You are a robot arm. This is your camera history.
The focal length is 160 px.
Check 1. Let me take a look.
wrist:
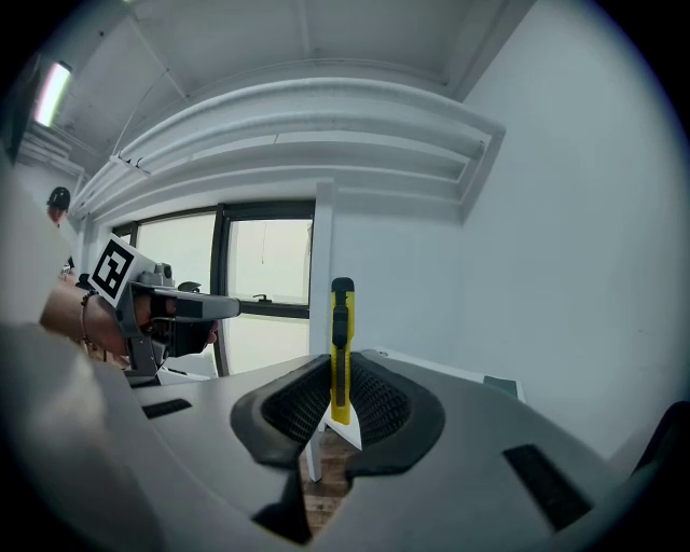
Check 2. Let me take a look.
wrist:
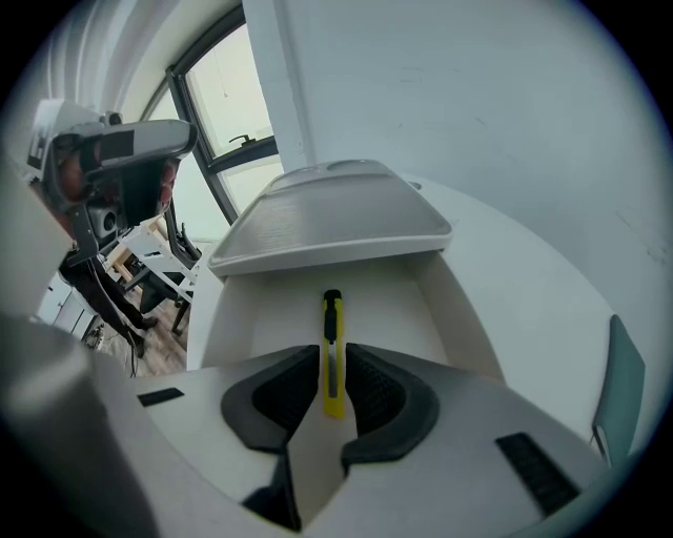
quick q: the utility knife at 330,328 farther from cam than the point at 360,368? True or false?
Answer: true
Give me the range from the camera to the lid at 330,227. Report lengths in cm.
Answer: around 13.0 cm
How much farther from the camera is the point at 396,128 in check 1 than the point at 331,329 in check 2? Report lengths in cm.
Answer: 56.9 cm
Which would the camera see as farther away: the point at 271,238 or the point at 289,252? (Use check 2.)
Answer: the point at 271,238
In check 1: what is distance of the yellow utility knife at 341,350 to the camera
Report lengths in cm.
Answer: around 10.3 cm
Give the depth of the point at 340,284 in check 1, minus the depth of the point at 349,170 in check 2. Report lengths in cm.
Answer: -11.1 cm
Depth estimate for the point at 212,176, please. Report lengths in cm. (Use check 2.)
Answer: around 94.8 cm
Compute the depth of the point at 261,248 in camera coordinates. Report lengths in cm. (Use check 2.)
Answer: around 12.1 cm
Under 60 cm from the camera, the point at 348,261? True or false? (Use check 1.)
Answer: false
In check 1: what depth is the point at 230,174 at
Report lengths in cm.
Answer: around 95.9 cm
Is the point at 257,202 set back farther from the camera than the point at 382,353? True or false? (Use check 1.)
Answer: true
